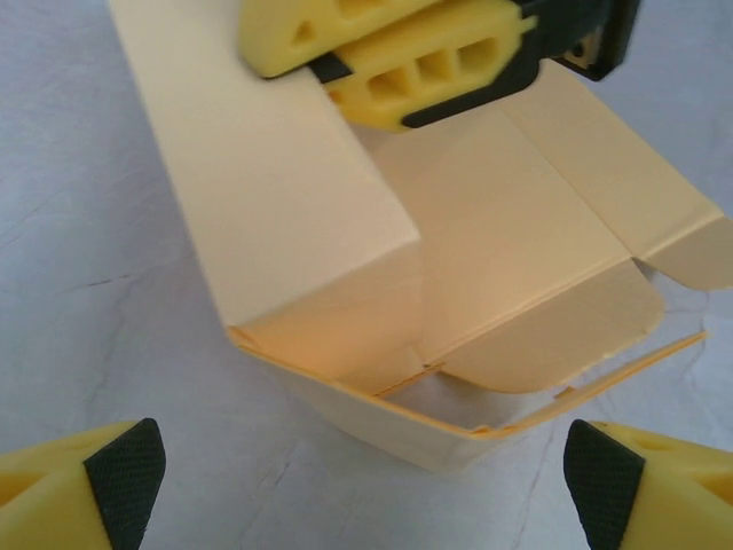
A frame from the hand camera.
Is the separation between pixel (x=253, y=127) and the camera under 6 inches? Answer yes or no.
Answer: yes
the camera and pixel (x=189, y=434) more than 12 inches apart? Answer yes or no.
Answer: no
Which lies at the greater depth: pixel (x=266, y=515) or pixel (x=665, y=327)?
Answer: pixel (x=665, y=327)
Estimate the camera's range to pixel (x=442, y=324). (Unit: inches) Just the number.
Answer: 7.1
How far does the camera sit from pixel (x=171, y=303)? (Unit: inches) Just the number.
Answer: 7.5
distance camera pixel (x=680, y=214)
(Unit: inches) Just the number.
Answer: 7.7
